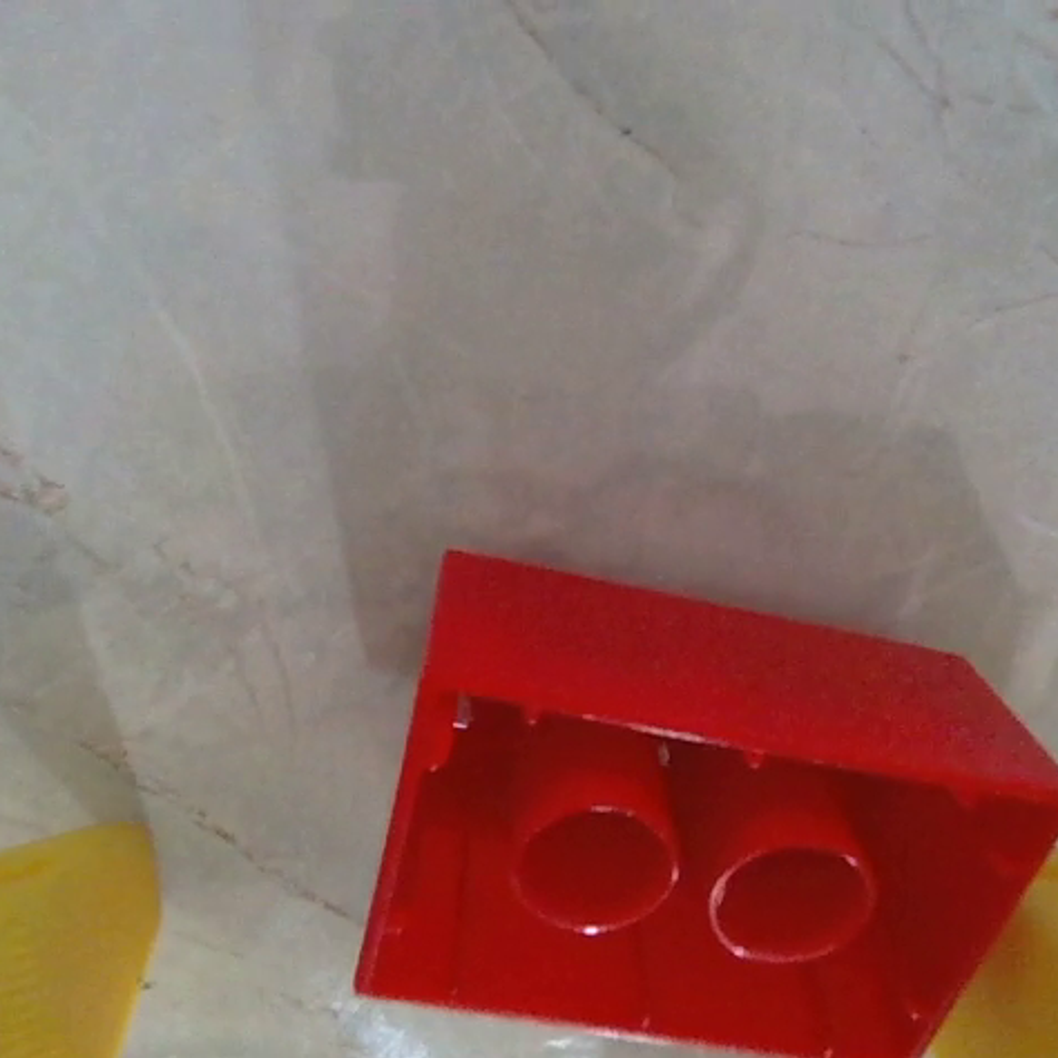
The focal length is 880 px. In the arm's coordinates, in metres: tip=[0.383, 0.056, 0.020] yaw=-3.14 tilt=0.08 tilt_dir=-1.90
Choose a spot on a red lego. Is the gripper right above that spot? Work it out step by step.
Red lego: at (610, 847)
Going straight down, the gripper lands at: (523, 870)
Offset right in the image ~ 0.007 m
Offset up in the image ~ 0.019 m
Image right, in the arm's axes = (cos(yaw), sin(yaw)) = (cos(-3.14), sin(-3.14)) = (-1.000, -0.002)
Image up, in the arm's axes = (-sin(yaw), cos(yaw)) = (0.002, -1.000)
Move = offset right * image right + offset up * image up = 0.007 * (-1.000, -0.002) + 0.019 * (0.002, -1.000) = (-0.007, -0.019) m
Target = tip + move = (0.383, 0.056) + (-0.007, -0.019) = (0.376, 0.037) m
Distance to move = sqrt((-0.007)**2 + (-0.019)**2) = 0.02025 m
Lined up (within 0.02 m)? 0.02025 >= 0.02, so no
